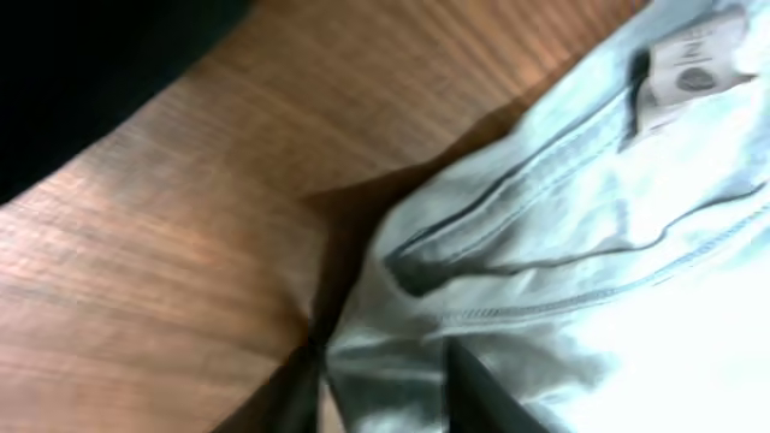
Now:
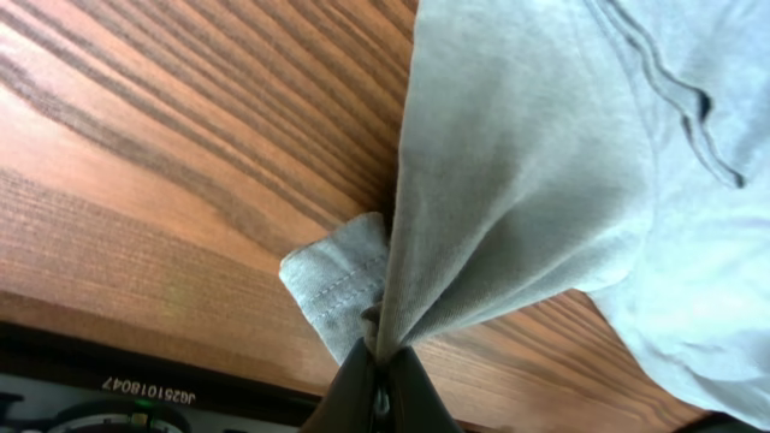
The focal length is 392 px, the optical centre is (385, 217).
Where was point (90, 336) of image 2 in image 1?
out of view
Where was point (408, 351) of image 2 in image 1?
on the gripper
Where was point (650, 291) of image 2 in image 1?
out of view
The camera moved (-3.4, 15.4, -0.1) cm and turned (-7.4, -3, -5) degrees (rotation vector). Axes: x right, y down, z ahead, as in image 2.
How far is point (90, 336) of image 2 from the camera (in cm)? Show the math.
Match in image 1: out of view, so can't triangulate
Depth by eye ≈ 19.7 cm
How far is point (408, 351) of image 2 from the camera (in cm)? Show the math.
Match in image 1: it moves with the camera, so can't triangulate
Depth by eye ≈ 8.2 cm
